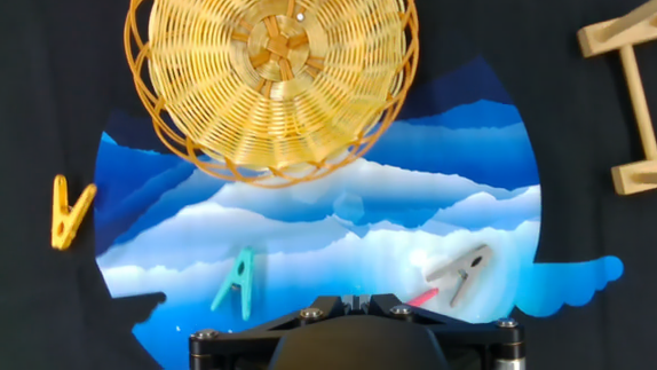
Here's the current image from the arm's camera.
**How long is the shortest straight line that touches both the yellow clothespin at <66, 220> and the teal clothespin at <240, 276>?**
Approximately 0.125 metres.

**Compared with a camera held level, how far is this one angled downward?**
Approximately 84 degrees.

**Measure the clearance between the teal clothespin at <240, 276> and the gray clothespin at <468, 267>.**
Approximately 0.140 metres.

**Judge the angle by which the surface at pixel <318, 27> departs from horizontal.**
Approximately 1 degree.

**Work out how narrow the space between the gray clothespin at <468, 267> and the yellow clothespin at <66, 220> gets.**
Approximately 0.277 metres.

